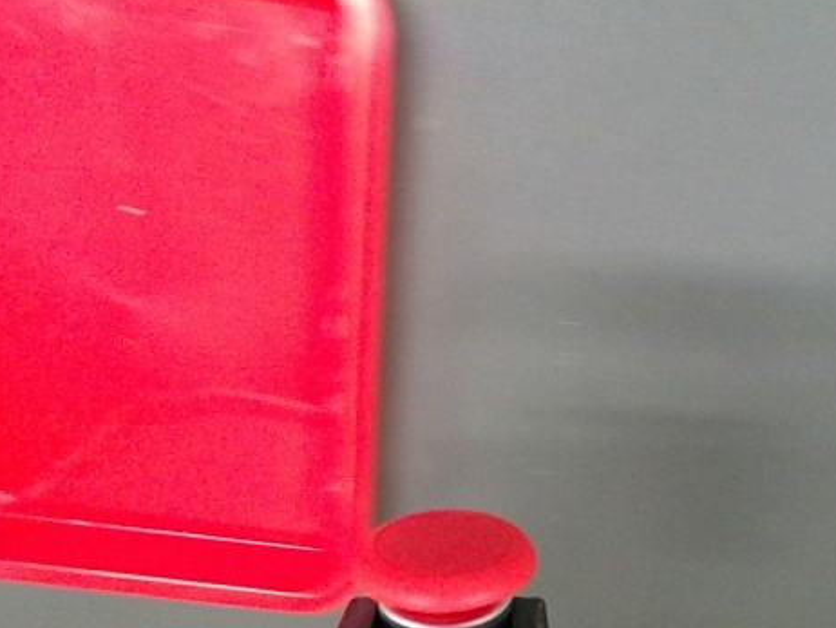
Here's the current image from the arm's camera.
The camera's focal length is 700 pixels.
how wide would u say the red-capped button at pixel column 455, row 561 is Roughly 0.037 meters
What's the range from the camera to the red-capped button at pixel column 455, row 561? Roughly 0.145 meters
